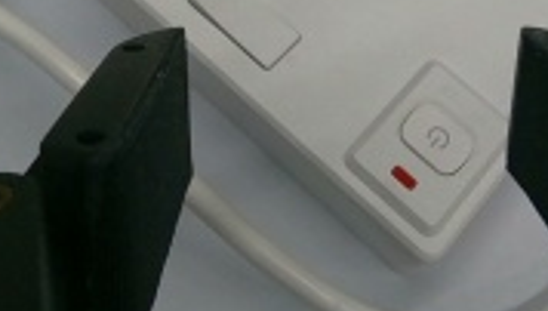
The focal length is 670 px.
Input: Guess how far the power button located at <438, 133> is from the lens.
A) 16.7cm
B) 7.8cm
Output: A) 16.7cm
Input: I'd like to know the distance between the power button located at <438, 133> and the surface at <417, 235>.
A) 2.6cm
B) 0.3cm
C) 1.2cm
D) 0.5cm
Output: A) 2.6cm
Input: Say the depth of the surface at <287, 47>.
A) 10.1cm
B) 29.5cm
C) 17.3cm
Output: C) 17.3cm
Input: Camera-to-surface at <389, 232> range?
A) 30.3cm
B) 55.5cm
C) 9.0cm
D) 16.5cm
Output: D) 16.5cm
